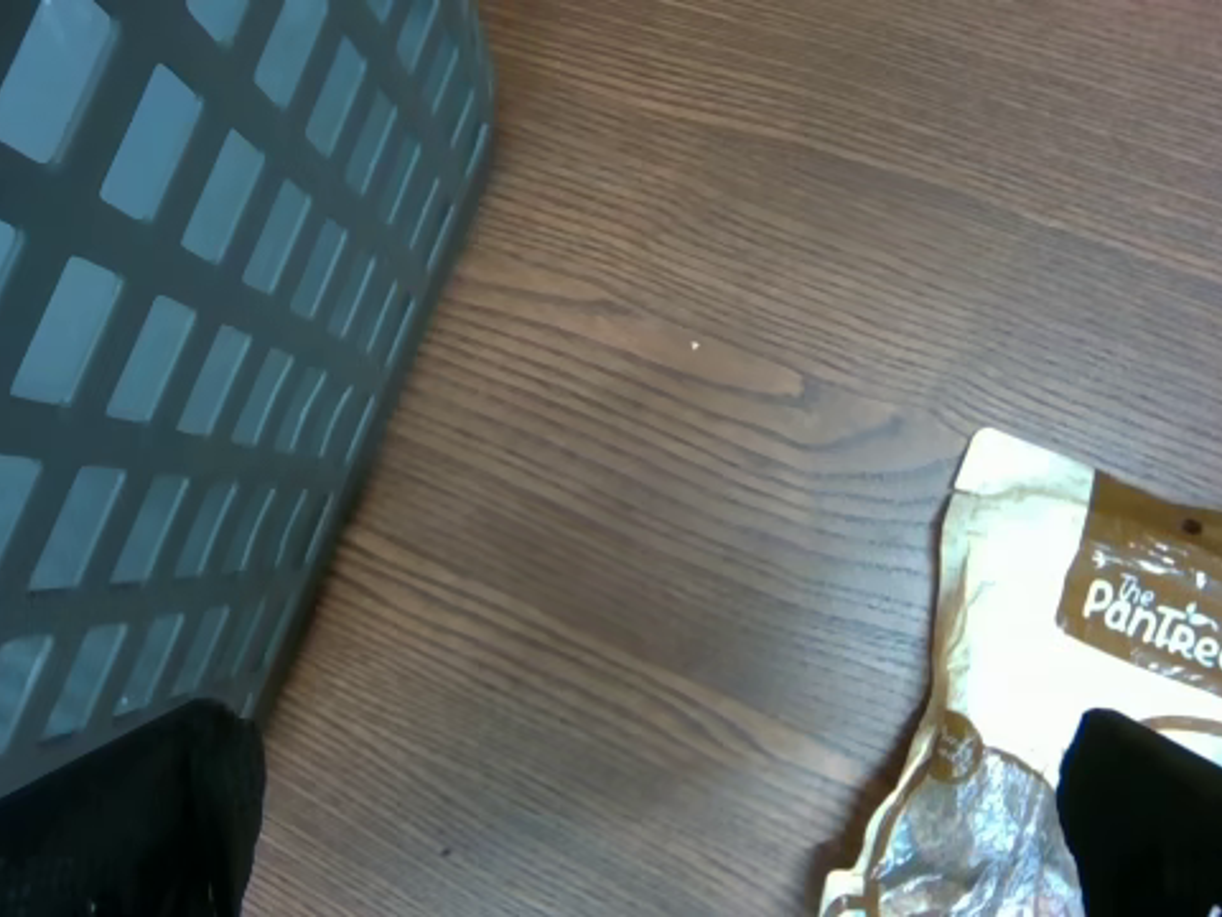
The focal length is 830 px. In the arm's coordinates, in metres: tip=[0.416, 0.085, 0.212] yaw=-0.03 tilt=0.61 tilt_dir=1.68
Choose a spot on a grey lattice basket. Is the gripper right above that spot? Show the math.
Grey lattice basket: pixel (159, 182)
Going straight down, the gripper lands at: (694, 634)
Gap right in the image ~ -0.095 m
Gap up in the image ~ 0.093 m
Image right, in the arm's axes = (cos(yaw), sin(yaw)) = (cos(-0.03), sin(-0.03)) = (1.000, -0.030)
Image up, in the arm's axes = (-sin(yaw), cos(yaw)) = (0.030, 1.000)
Move = gap right * image right + gap up * image up = -0.095 * (1.000, -0.030) + 0.093 * (0.030, 1.000) = (-0.092, 0.096) m
Target = tip + move = (0.416, 0.085) + (-0.092, 0.096) = (0.324, 0.181) m
Distance to move = sqrt((-0.092)**2 + 0.096**2) = 0.133 m
Lined up (within 0.02 m)? 0.133 >= 0.02, so no
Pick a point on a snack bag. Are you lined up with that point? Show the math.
Snack bag: pixel (1164, 612)
Going straight down, the gripper lands at: (694, 634)
Gap right in the image ~ 0.157 m
Gap up in the image ~ 0.011 m
Image right, in the arm's axes = (cos(yaw), sin(yaw)) = (cos(-0.03), sin(-0.03)) = (1.000, -0.030)
Image up, in the arm's axes = (-sin(yaw), cos(yaw)) = (0.030, 1.000)
Move = gap right * image right + gap up * image up = 0.157 * (1.000, -0.030) + 0.011 * (0.030, 1.000) = (0.157, 0.006) m
Target = tip + move = (0.416, 0.085) + (0.157, 0.006) = (0.573, 0.091) m
Distance to move = sqrt(0.157**2 + 0.006**2) = 0.157 m
Lined up (within 0.02 m)? 0.157 >= 0.02, so no
